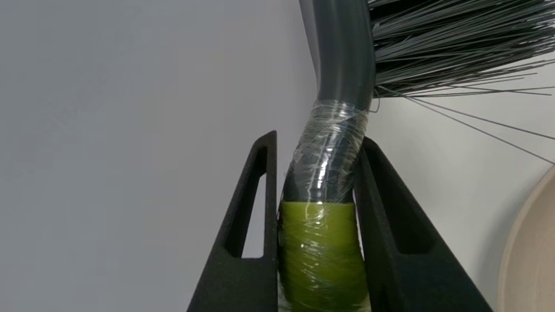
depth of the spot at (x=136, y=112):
29.0cm
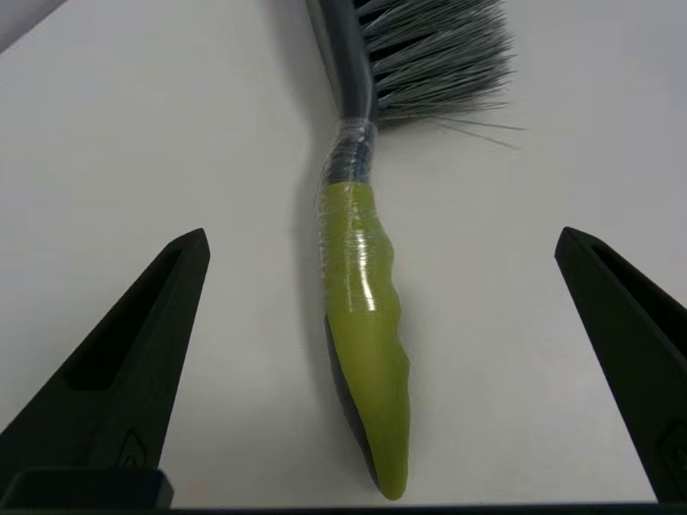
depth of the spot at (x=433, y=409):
19.1cm
